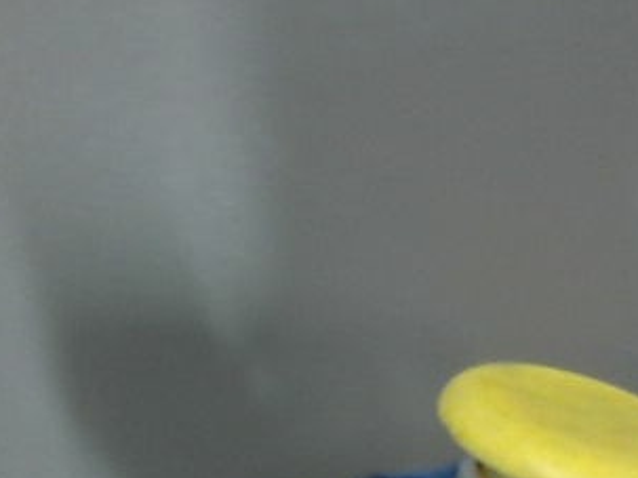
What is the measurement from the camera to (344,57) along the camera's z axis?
7.35 inches

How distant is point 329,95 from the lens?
0.615ft

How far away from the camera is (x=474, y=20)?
18.4cm

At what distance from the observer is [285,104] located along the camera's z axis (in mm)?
188

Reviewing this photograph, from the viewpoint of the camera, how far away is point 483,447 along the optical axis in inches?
5.69

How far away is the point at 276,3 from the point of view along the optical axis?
186mm

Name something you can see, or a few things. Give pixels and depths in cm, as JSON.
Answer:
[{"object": "yellow button", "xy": [582, 449], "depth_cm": 13.9}]

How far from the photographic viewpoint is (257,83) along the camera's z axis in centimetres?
18.7

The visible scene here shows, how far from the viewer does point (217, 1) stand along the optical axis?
0.611 feet
